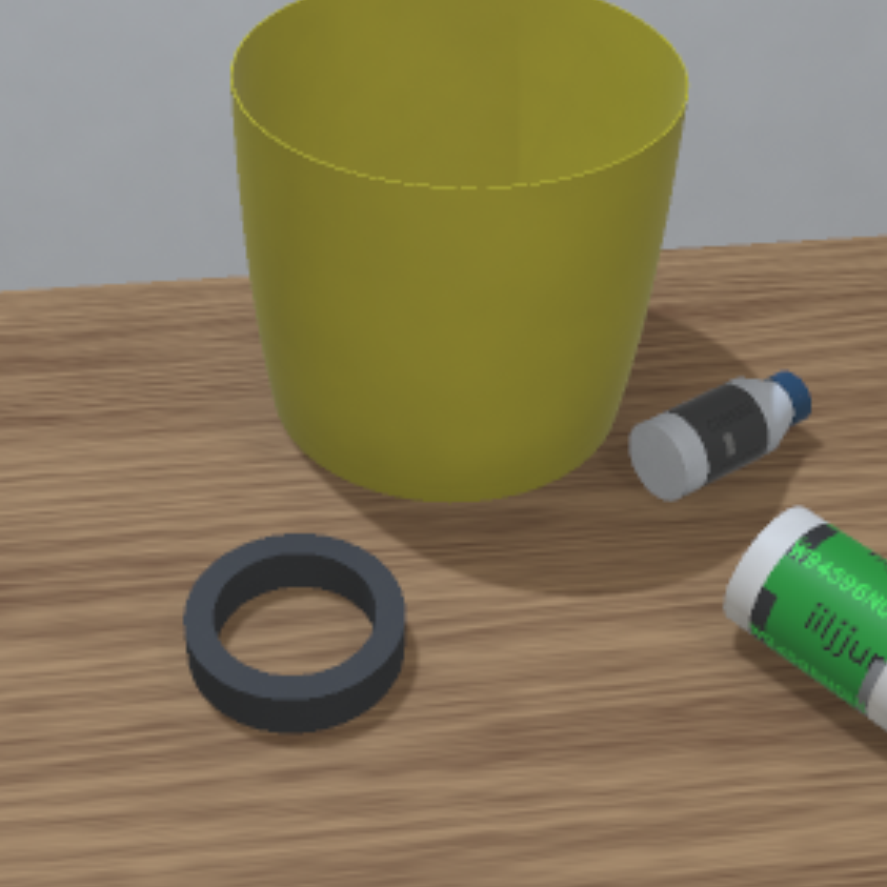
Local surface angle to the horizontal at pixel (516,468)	83°
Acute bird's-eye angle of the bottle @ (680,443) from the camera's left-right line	35°
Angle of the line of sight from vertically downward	49°
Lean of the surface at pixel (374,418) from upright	5°
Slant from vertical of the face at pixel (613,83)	1°
